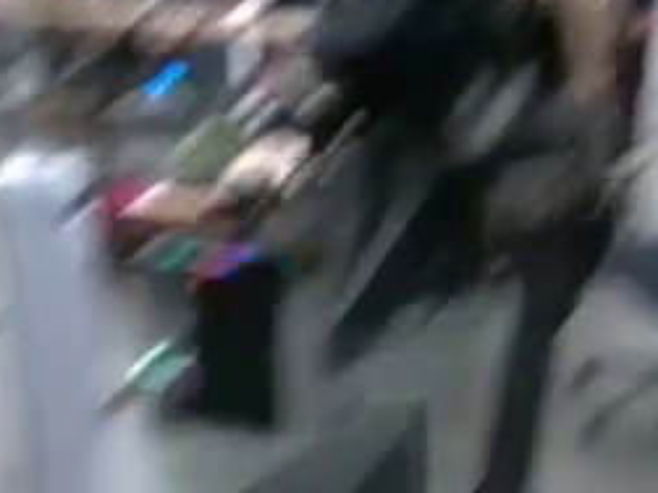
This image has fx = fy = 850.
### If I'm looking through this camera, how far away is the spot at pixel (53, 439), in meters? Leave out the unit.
1.44

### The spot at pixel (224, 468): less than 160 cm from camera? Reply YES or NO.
NO

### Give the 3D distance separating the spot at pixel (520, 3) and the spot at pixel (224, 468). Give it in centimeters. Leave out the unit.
220

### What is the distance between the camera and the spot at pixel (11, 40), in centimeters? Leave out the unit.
429

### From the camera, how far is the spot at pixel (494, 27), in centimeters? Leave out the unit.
37

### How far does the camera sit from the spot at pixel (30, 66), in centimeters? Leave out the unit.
420

